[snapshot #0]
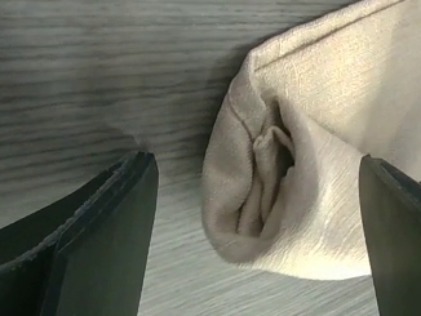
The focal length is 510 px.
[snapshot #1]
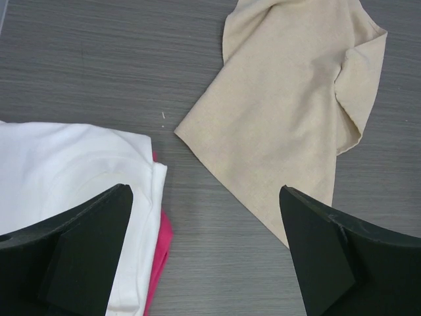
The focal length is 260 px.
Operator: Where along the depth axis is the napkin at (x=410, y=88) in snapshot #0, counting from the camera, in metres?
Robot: about 0.219 metres
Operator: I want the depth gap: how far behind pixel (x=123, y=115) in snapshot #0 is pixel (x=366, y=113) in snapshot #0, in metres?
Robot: about 0.063 metres
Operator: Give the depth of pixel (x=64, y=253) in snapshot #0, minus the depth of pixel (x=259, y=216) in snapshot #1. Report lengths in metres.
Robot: -0.302 metres
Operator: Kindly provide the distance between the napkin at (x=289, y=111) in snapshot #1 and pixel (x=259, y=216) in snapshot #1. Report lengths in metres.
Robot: about 0.178 metres
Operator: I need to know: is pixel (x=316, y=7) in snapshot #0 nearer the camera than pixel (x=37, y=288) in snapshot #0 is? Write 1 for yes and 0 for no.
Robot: 0
